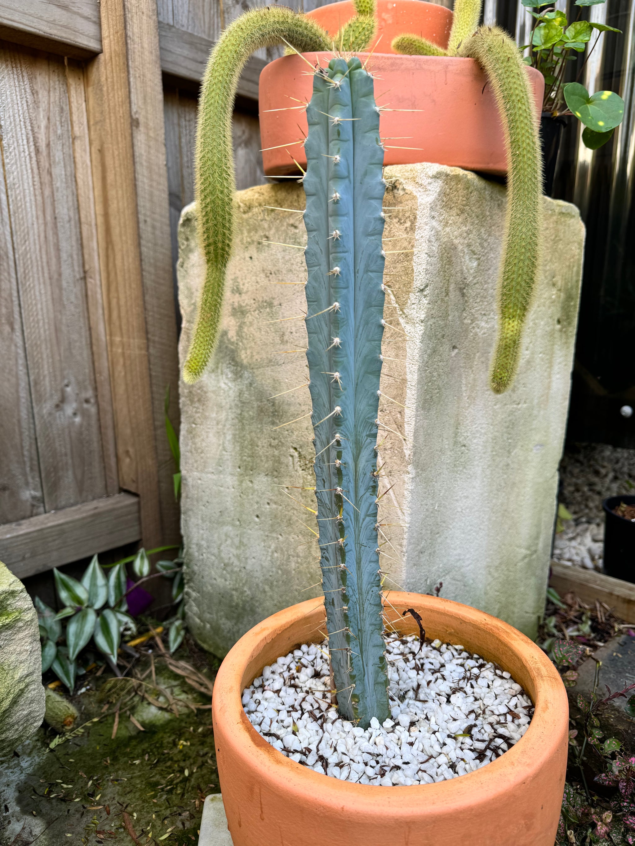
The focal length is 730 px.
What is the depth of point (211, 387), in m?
0.85
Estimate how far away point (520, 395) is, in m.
0.80
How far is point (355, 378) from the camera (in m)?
0.51
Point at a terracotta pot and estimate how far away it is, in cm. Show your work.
Location: (408, 132)
Opposite edges: (261, 107), (538, 114)
Size in pixels = sqrt((538 - 261)^2 + (114 - 107)^2) = 277 px
Physical size: about 24.4 cm
Depth = focal length * physical size / size in pixels = 730 * 24.4 / 277 = 64.3 cm
